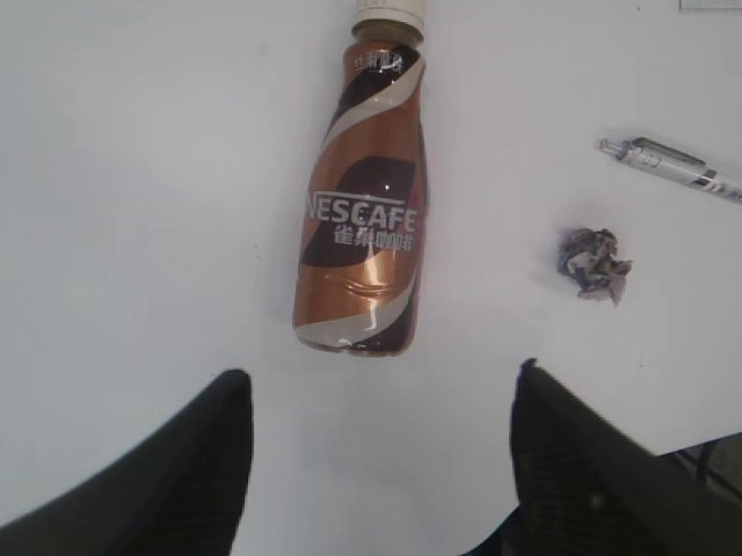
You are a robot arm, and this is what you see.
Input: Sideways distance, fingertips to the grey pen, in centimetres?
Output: Right: 13.9 cm.
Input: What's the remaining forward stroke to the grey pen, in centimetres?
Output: 20.1 cm.
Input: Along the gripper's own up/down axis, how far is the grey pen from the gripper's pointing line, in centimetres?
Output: Up: 1.6 cm.
